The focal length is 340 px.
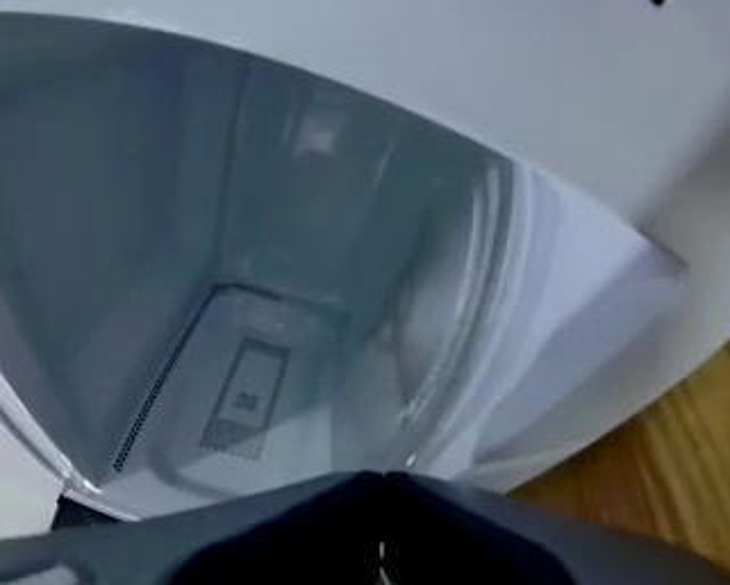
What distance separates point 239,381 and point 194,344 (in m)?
0.06

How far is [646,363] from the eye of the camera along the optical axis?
2.64 inches

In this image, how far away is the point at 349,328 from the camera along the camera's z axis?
0.40 meters

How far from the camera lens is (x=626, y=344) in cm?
6.5

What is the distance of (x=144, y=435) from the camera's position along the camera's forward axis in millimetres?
238

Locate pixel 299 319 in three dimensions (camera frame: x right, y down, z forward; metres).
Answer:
(-0.078, 0.032, 0.398)

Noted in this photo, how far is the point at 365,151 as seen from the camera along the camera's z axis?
29.0 centimetres

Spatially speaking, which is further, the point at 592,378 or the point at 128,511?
the point at 128,511

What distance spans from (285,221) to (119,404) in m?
0.22

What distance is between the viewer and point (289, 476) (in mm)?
269

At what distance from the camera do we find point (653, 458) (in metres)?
0.08

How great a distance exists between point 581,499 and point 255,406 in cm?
28.3

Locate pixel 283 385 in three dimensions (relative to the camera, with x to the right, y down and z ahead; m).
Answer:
(-0.084, 0.095, 0.340)

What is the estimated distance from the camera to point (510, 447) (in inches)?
3.85

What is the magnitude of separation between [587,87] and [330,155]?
0.28 meters

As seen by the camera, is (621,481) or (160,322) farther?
(160,322)

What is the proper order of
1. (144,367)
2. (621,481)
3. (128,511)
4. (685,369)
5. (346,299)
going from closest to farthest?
(685,369)
(621,481)
(128,511)
(144,367)
(346,299)
